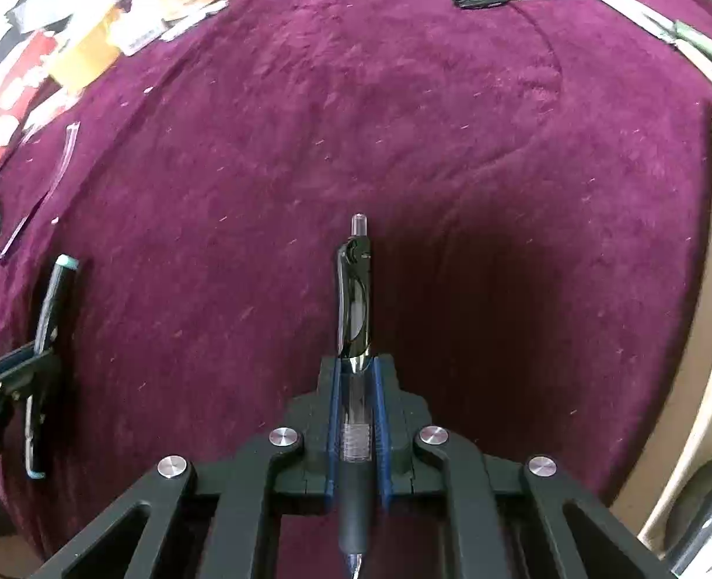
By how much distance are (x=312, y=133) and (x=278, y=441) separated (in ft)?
0.496

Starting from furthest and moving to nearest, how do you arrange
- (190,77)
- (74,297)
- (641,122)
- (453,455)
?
(190,77) → (74,297) → (641,122) → (453,455)

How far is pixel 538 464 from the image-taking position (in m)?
0.066

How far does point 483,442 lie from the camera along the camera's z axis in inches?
4.85

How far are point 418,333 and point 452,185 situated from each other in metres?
0.068

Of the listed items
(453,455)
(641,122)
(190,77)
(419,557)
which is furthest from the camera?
(190,77)

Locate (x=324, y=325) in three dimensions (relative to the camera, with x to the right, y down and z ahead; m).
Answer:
(-0.013, 0.015, 0.146)

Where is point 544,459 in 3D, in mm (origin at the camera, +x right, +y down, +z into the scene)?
(43, 39, 68)

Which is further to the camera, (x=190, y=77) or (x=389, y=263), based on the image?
(x=190, y=77)

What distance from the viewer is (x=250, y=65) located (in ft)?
0.658

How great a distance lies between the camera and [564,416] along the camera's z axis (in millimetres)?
120

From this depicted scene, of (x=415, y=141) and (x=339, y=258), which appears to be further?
(x=415, y=141)

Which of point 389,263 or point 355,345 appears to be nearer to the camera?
point 355,345

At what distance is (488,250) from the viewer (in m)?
0.143

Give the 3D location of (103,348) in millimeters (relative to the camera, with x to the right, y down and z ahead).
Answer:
(-140, 34, 162)

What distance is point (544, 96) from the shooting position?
0.159m

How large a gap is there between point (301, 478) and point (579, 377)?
0.114 m

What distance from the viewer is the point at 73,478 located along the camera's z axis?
14.3 centimetres

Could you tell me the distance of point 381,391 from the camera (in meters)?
0.099

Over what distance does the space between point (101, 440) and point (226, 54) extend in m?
0.268

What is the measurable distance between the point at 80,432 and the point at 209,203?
0.155 metres

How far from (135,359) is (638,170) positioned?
0.281 meters

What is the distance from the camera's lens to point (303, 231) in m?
0.159
